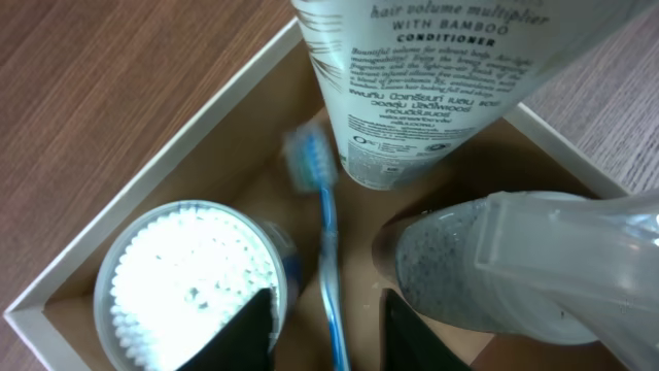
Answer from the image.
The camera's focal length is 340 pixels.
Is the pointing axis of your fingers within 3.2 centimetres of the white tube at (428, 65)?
no
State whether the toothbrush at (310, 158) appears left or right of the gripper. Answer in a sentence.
With the gripper as reference, the toothbrush at (310, 158) sits to the left.
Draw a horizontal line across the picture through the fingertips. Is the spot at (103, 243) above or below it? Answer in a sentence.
In the picture, the spot at (103, 243) is above the fingertips.
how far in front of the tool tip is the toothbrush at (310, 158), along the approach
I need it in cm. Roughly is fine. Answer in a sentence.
To be level with the toothbrush at (310, 158), the gripper must still advance 13 centimetres.
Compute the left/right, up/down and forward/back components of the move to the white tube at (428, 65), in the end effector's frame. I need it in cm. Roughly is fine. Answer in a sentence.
It's 2 centimetres to the right, 6 centimetres up and 1 centimetre forward.
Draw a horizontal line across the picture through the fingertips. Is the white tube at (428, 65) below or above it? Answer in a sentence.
In the picture, the white tube at (428, 65) is above the fingertips.
